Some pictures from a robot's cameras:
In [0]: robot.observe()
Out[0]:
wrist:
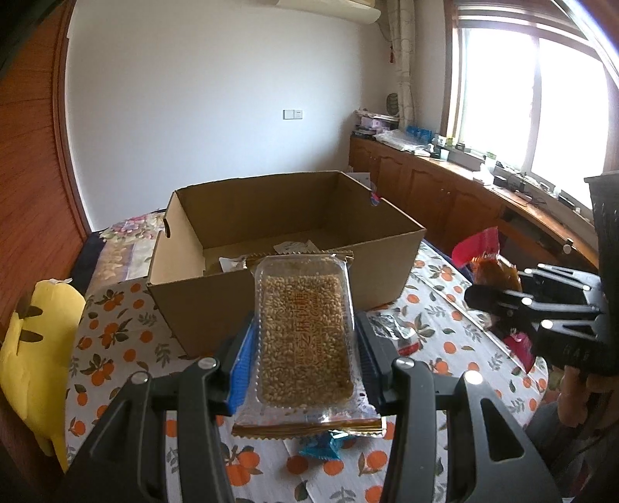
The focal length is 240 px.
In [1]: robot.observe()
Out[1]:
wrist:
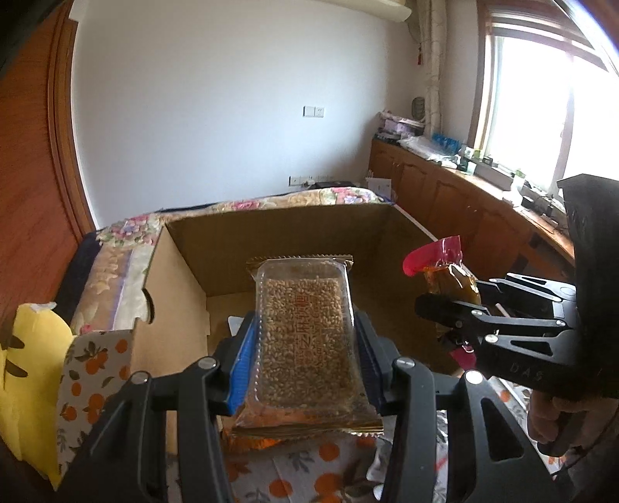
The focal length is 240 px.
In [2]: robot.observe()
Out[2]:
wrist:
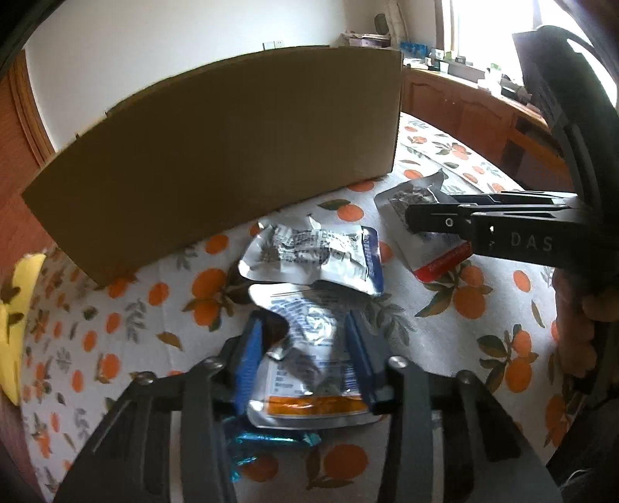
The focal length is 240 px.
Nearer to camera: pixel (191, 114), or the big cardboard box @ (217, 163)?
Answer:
pixel (191, 114)
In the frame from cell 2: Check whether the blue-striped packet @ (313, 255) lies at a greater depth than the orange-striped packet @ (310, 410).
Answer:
yes
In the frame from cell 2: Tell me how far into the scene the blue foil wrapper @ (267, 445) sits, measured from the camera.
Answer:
around 90mm
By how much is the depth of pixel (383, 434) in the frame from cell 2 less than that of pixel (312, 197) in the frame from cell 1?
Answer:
1093mm
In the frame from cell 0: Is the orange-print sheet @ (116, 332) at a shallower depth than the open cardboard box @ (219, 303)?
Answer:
no
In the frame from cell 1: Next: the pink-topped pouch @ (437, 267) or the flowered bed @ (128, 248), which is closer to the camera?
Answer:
the pink-topped pouch
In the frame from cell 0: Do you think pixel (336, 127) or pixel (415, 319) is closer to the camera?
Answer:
pixel (415, 319)
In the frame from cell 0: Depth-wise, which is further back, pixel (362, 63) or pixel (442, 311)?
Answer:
pixel (362, 63)
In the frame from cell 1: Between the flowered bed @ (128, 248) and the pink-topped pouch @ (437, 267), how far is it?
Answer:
around 986mm
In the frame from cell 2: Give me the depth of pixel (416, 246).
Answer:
around 154mm
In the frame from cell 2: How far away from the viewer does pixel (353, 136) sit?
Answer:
around 166mm
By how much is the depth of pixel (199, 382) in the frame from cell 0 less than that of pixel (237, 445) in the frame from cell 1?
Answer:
99mm
